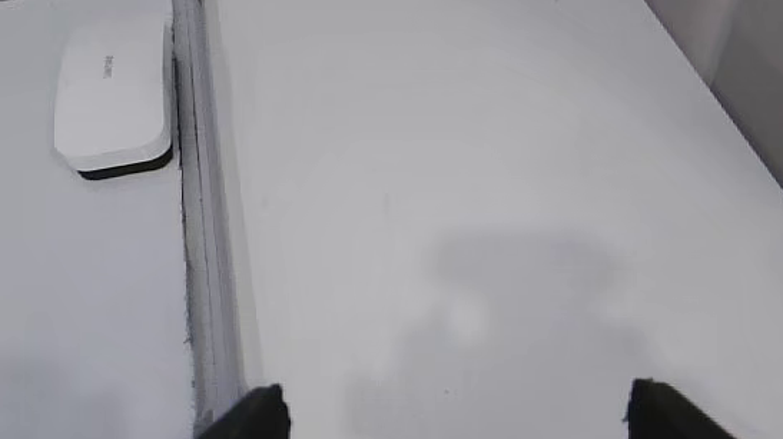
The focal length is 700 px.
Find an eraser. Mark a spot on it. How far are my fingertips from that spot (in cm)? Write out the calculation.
Where the fingertips would meet: at (454, 428), depth ~ 12.1 cm
Eraser: at (110, 92), depth ~ 41.6 cm
Ahead = object depth - fingertip depth = 41.6 - 12.1 = 29.5 cm
Right of the fingertips ~ -20.4 cm
Down from the fingertips ~ -13.7 cm
Distance = sqrt(ahead**2 + right**2 + down**2) = sqrt(29.5**2 + (-20.4)**2 + (-13.7)**2) = 38.4 cm
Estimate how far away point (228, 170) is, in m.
0.430
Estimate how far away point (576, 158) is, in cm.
43.1
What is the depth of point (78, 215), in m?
0.399
